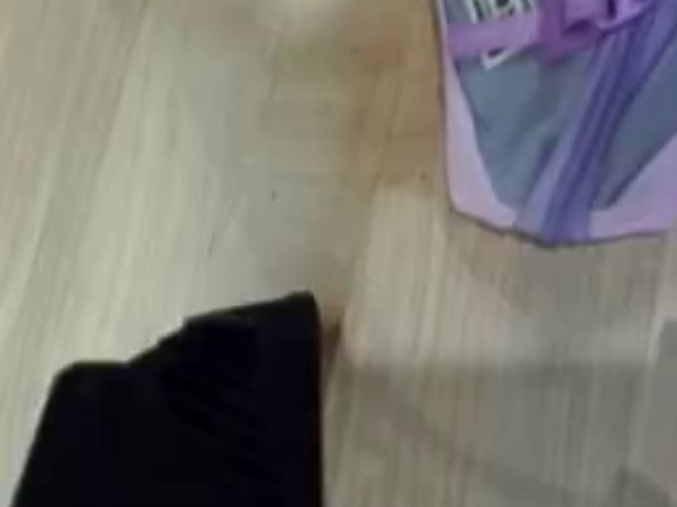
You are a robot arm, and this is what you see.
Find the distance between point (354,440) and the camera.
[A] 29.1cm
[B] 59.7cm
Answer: A
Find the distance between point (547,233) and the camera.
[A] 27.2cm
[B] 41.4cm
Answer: A
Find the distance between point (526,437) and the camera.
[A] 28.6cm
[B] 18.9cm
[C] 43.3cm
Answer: A
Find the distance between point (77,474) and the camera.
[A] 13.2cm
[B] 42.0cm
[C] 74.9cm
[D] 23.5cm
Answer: A
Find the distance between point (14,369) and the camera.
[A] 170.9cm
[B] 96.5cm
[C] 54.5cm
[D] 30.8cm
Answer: D
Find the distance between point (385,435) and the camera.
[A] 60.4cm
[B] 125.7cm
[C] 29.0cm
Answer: C
